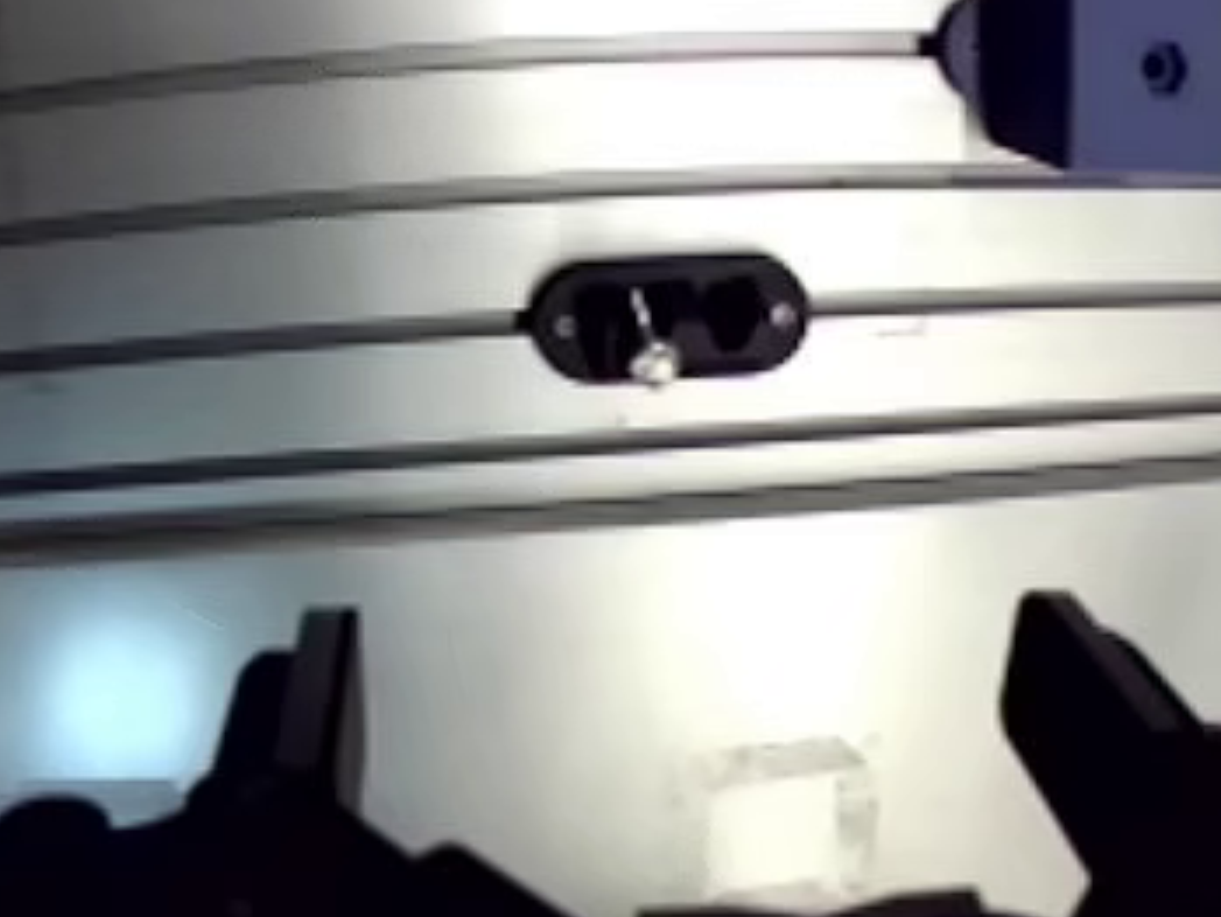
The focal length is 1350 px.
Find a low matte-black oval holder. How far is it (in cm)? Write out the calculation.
Pixel: (659, 320)
Edge pixels: (519, 324), (809, 313)
Apparent size = sqrt((809 - 519)**2 + (324 - 313)**2) = 290 px
Physical size ~ 10.9 cm
Distance from the camera = focal length * physical size / apparent size = 1350 * 10.9 / 290 = 50.7 cm
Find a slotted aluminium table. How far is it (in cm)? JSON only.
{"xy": [29, 197], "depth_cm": 47.4}
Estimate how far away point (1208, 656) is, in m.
0.557
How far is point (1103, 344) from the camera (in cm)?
50.6
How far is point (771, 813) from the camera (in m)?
0.568
